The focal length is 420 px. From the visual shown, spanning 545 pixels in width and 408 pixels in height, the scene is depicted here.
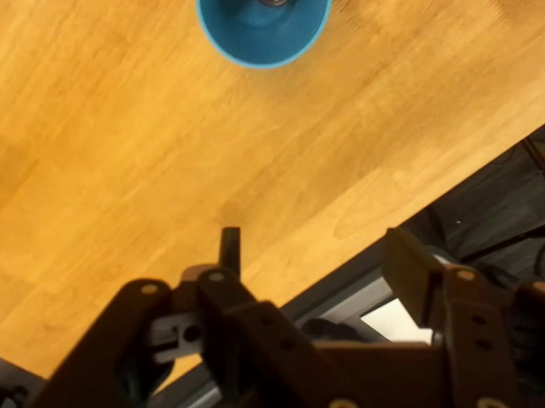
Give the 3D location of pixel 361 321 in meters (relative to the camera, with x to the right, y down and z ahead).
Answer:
(0.189, 0.251, 0.901)

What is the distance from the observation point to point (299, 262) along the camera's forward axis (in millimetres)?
453

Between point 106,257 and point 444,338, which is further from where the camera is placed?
point 106,257

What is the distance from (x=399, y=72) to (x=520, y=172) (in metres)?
1.131

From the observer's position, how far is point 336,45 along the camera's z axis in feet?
1.096

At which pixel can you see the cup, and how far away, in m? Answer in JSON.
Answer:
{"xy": [260, 47], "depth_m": 0.286}

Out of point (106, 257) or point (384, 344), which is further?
point (106, 257)

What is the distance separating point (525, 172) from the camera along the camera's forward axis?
129.1 cm

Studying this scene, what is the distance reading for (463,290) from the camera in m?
0.120

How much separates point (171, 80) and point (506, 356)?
0.315 meters

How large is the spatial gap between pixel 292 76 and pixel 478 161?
0.633 ft

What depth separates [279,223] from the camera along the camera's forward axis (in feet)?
1.392

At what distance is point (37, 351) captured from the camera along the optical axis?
1.690ft

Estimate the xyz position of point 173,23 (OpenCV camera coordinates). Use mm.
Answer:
(-76, -139, 317)

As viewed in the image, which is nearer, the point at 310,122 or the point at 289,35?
the point at 289,35

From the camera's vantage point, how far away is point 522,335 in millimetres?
119

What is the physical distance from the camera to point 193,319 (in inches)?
4.44

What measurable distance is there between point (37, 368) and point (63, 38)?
43.6 cm
